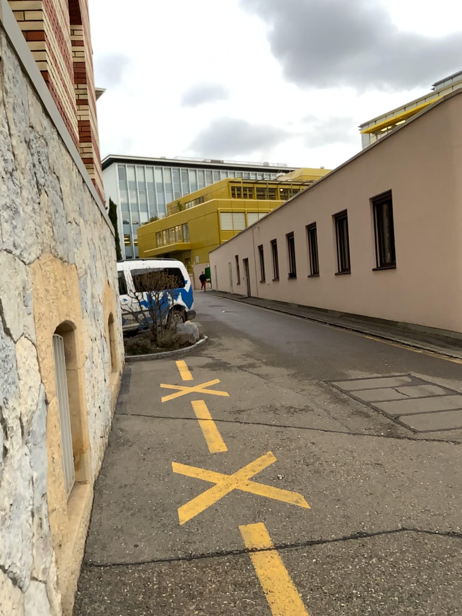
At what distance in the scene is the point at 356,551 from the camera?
2611mm

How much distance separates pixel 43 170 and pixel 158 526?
2.03m

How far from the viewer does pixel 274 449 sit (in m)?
4.13

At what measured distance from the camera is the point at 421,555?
101 inches

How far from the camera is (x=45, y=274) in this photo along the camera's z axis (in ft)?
7.90

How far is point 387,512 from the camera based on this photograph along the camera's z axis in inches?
118

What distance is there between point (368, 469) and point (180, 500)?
135 cm

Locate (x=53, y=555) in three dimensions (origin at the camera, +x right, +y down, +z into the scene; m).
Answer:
(-0.68, 0.98, 1.99)

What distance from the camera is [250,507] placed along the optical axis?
3.13m

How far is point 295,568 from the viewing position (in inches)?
98.0

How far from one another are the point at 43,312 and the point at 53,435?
0.53 m

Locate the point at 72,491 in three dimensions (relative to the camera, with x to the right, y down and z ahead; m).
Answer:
(-0.92, 1.10, 2.98)

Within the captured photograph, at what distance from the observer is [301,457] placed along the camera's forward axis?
3936mm

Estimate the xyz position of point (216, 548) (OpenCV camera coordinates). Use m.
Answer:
(-0.07, 1.29, 2.68)

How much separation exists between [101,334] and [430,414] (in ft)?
10.6

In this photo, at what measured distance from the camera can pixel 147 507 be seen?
3.16 metres
